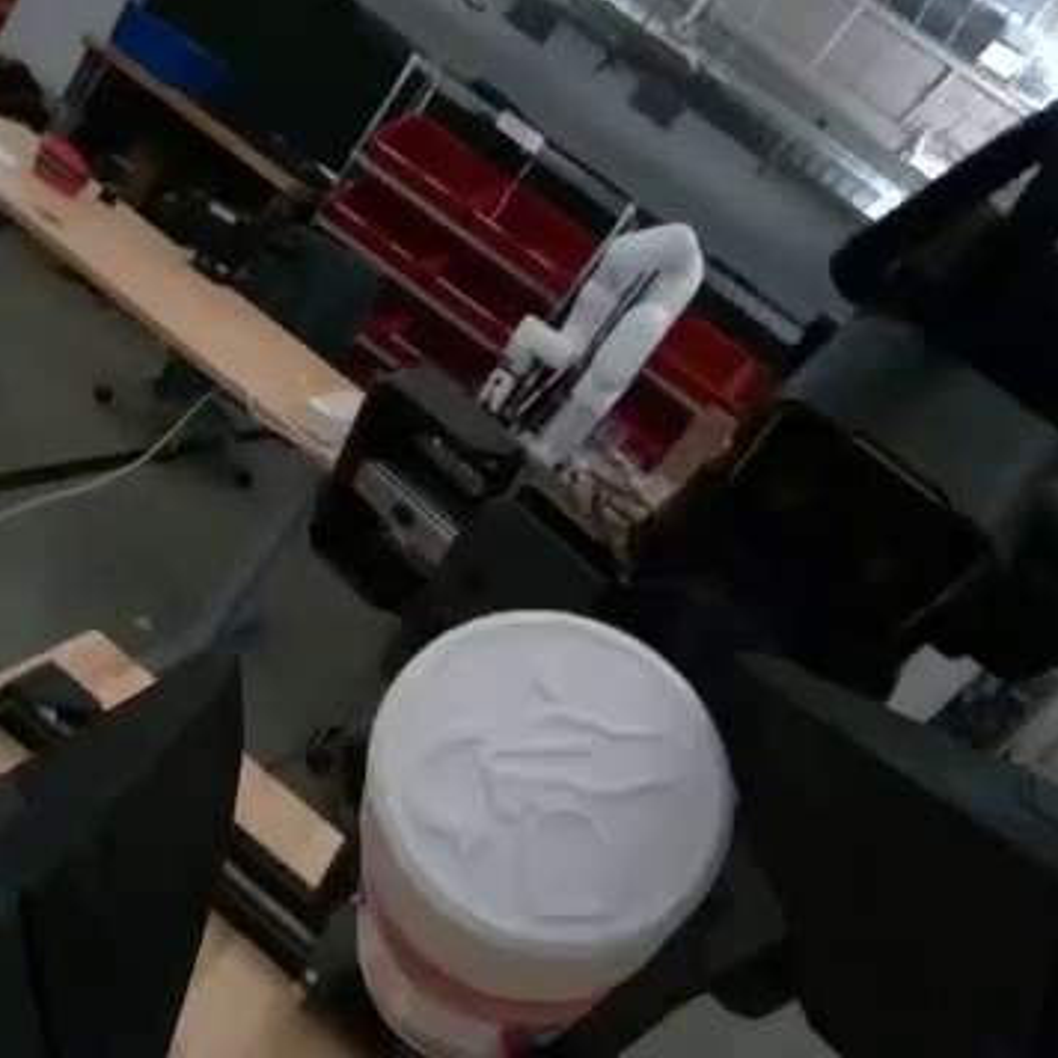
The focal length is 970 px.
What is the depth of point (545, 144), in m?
4.338
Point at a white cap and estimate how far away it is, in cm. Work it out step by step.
Location: (551, 800)
Edges: (526, 997), (570, 616)
Size in the image = sqrt((570 - 526)^2 + (997 - 616)^2) = 384 px
True size ≈ 4.2 cm
Depth = focal length * true size / size in the image = 970 * 4.2 / 384 = 10.6 cm
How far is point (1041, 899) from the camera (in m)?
0.061
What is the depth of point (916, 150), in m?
4.259
